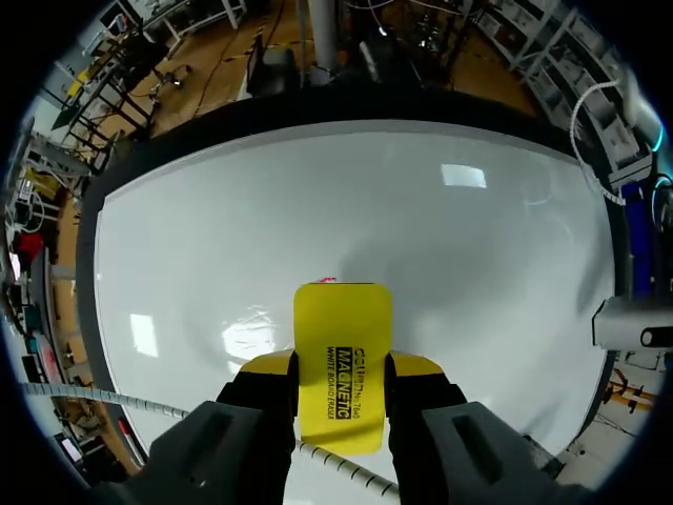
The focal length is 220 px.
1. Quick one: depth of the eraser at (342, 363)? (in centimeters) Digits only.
9.5
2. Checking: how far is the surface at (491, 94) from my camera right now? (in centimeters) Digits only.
87.4
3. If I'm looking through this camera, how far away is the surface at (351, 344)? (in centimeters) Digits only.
9.6
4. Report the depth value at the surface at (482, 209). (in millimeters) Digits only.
172
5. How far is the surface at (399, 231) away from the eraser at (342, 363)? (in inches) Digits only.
4.5
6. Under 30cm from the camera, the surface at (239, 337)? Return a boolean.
true
